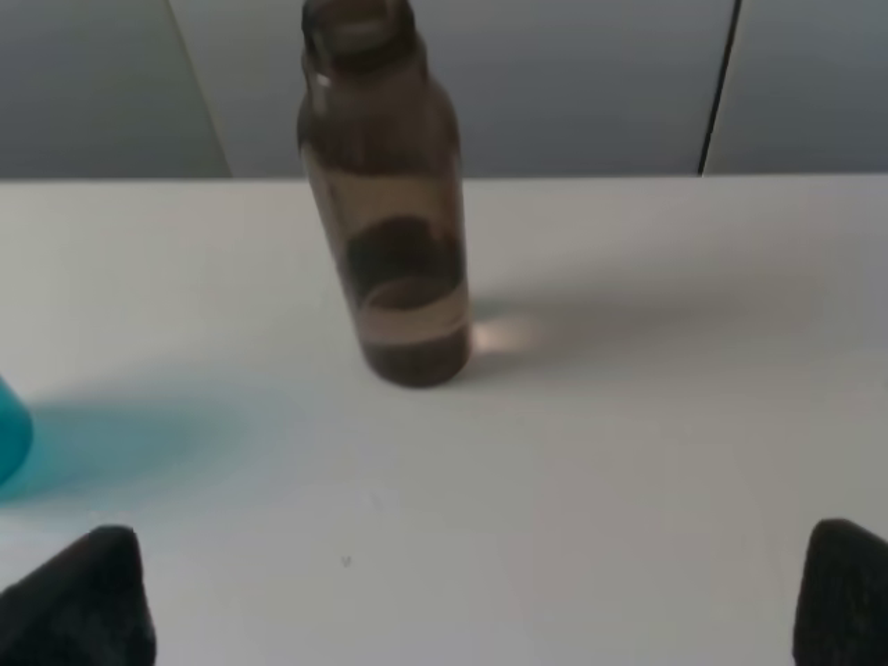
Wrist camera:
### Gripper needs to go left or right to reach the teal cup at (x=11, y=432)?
Left.

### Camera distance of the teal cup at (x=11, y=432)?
43.0 cm.

